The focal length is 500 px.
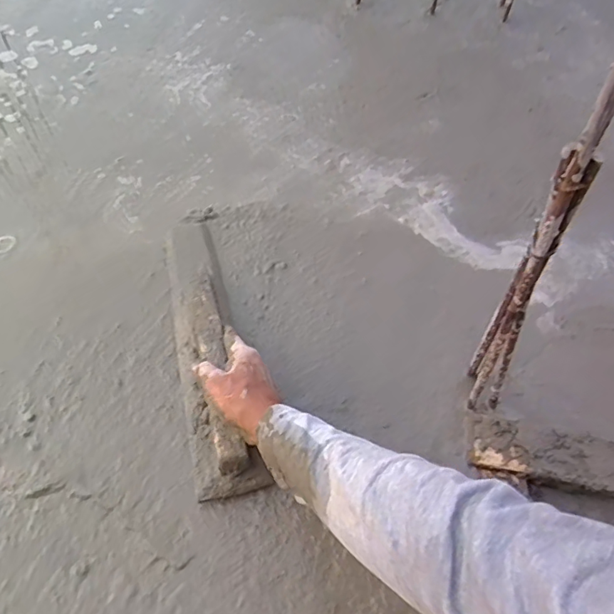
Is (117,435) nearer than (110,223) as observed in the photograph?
Yes

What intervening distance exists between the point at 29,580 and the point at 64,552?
0.120 ft

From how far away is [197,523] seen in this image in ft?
1.690

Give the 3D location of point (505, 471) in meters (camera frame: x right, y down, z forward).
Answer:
(0.211, 0.175, 0.533)

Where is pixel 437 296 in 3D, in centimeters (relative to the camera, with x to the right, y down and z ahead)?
(18.3, -1.5, 70.2)

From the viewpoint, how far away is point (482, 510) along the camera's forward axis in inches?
11.39

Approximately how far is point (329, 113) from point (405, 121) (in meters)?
0.141

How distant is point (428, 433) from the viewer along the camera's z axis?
564 millimetres

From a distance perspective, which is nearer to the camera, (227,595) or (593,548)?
(593,548)

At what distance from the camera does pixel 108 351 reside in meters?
0.630

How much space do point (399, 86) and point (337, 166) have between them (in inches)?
10.85

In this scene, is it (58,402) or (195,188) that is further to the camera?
(195,188)

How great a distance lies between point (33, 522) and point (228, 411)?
240 mm

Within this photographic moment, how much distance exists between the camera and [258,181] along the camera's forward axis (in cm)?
81.3

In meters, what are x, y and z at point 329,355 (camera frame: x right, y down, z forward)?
(0.029, 0.061, 0.631)

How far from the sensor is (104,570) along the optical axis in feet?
1.614

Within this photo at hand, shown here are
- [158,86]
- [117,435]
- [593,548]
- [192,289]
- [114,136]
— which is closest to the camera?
[593,548]

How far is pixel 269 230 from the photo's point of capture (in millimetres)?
750

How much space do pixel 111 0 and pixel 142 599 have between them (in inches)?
48.31

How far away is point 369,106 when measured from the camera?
0.949 m

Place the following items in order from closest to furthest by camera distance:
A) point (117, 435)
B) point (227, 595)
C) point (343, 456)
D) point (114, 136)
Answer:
1. point (343, 456)
2. point (227, 595)
3. point (117, 435)
4. point (114, 136)

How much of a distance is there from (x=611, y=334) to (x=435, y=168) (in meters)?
0.392

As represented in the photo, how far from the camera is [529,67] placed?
1.065 m
